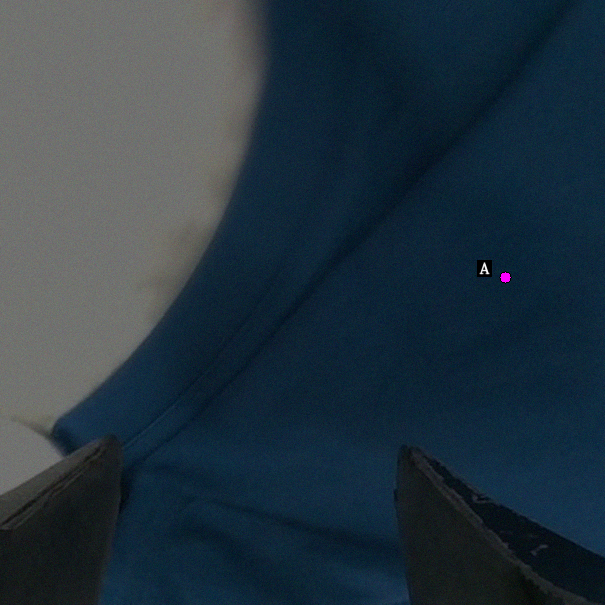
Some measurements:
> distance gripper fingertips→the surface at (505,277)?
3 inches
